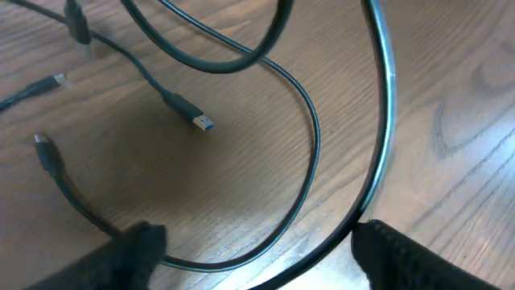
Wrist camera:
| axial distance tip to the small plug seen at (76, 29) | 17 cm |
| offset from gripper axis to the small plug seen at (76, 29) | left 15 cm, up 6 cm |
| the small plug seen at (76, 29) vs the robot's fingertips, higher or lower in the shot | higher |
